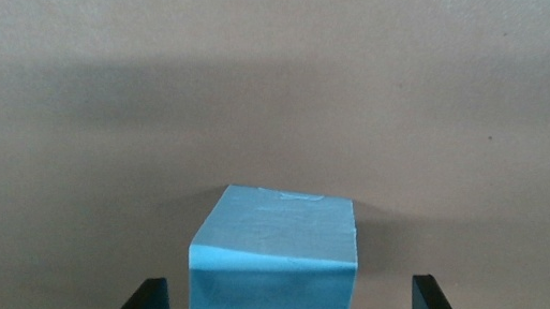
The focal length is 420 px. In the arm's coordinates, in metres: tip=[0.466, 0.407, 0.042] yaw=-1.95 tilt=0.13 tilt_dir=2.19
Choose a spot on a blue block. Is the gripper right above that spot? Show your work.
Blue block: pixel (275, 252)
Where the gripper would land: (291, 286)
Error right in the image ≈ -0.004 m
Error up in the image ≈ 0.022 m
Image right, in the arm's axes = (cos(yaw), sin(yaw)) = (cos(-1.95), sin(-1.95)) = (-0.370, -0.929)
Image up, in the arm's axes = (-sin(yaw), cos(yaw)) = (0.929, -0.370)
Move = error right * image right + error up * image up = -0.004 * (-0.370, -0.929) + 0.022 * (0.929, -0.370) = (0.022, -0.004) m
Target = tip + move = (0.466, 0.407) + (0.022, -0.004) = (0.488, 0.403) m
Distance to move = sqrt(0.022^2 + (-0.004)^2) = 0.022 m
Lined up (within 0.02 m)? 0.022 >= 0.02, so no
